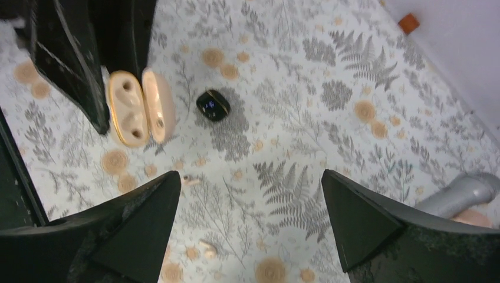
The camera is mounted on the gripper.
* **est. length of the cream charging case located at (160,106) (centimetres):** 5
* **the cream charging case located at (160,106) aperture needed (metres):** 0.02
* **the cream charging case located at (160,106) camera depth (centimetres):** 18
